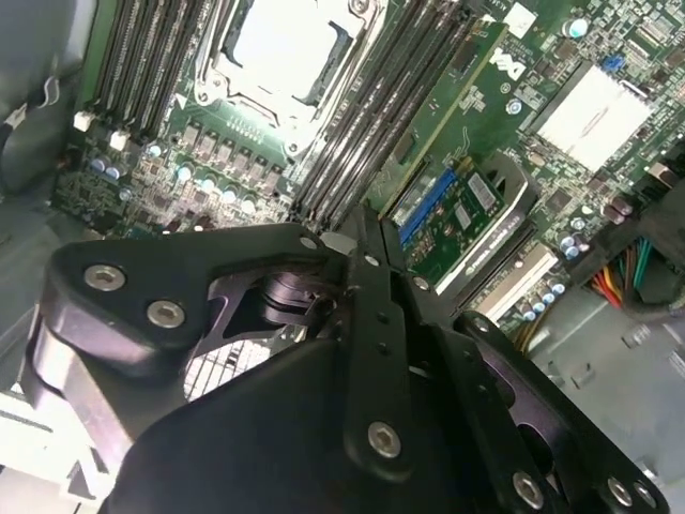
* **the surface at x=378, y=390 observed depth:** 74 mm
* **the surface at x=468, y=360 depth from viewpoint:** 96 mm
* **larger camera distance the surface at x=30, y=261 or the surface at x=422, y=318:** the surface at x=30, y=261
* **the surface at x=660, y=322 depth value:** 225 mm
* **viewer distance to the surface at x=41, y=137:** 224 mm
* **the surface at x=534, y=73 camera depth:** 221 mm
